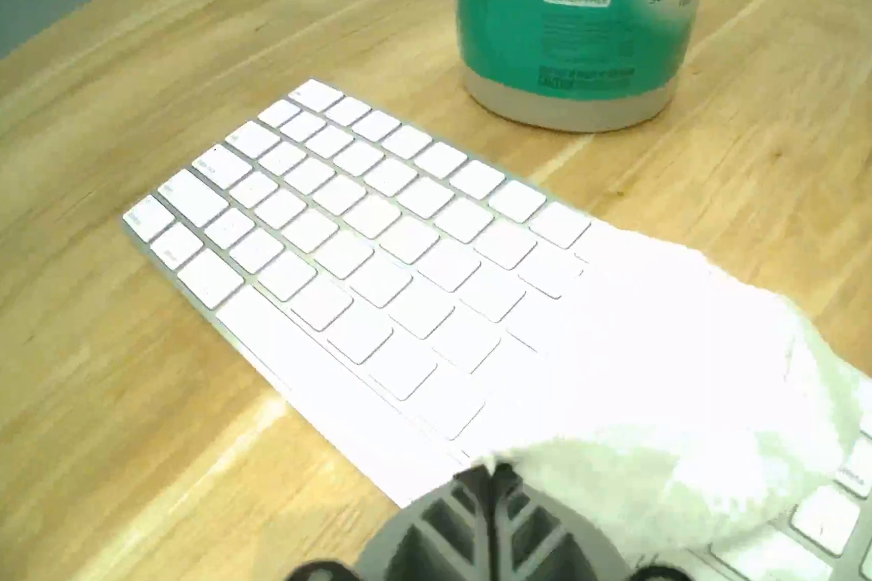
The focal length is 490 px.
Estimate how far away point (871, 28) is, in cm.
28.5
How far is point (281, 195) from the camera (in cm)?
18.6
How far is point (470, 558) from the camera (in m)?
0.084
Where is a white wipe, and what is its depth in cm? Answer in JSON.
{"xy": [690, 408], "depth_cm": 12.5}
